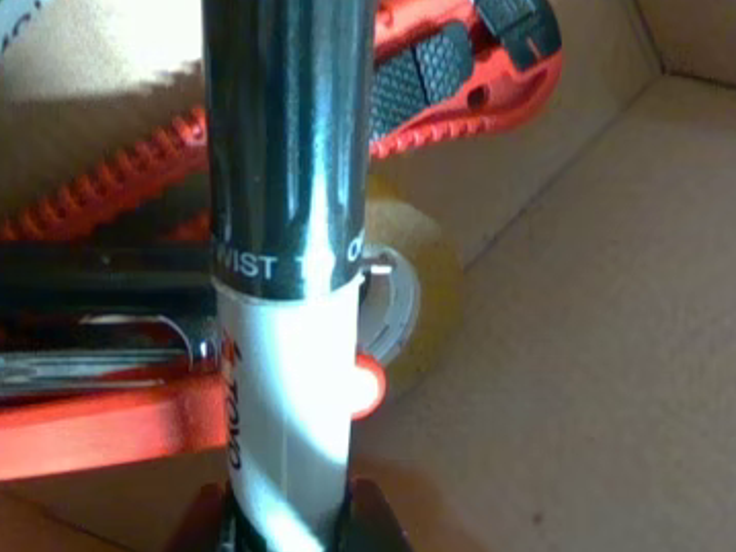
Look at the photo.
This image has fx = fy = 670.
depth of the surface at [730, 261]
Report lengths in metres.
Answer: About 0.140 metres.
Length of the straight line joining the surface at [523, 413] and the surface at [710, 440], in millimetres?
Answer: It's about 35 millimetres.
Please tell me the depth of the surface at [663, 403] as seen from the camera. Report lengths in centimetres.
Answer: Approximately 13.3 centimetres.
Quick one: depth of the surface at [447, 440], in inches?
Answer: The camera is 6.1 inches from the surface at [447, 440].
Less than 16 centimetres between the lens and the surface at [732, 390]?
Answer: Yes
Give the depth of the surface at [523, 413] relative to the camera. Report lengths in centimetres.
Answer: 14.8 centimetres.
